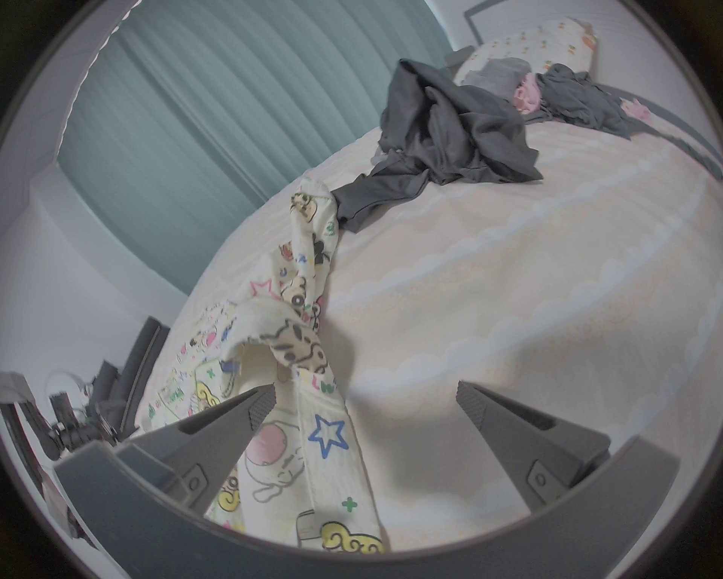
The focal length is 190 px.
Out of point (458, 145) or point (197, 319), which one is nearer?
point (458, 145)

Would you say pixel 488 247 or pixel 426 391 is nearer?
pixel 426 391

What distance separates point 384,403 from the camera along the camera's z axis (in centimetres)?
10.4

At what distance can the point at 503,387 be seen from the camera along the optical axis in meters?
0.08

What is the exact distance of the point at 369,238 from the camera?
20.9 cm

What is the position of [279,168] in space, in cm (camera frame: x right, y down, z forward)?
(-56.5, -84.3, 116.3)

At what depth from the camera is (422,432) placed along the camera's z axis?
0.08m

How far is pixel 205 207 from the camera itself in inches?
49.25

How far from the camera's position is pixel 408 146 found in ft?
0.64

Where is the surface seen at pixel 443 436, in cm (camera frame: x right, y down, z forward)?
(4.1, 7.3, 7.8)

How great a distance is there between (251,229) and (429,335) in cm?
85.2

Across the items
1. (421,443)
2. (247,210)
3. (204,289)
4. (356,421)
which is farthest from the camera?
(247,210)

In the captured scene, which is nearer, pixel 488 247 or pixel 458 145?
pixel 488 247

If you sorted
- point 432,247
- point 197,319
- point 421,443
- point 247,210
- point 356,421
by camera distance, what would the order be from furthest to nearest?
point 247,210 → point 197,319 → point 432,247 → point 356,421 → point 421,443

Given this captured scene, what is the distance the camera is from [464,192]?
17.6 centimetres

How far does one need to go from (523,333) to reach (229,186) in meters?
1.71

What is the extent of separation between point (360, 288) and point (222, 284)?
1.581 feet

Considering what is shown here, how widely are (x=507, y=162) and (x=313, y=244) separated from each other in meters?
0.21

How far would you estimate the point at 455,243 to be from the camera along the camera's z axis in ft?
0.48

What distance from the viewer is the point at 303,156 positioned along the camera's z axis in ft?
3.71

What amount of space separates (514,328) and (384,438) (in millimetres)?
94

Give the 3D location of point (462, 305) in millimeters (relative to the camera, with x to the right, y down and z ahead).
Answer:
(64, 10, 115)
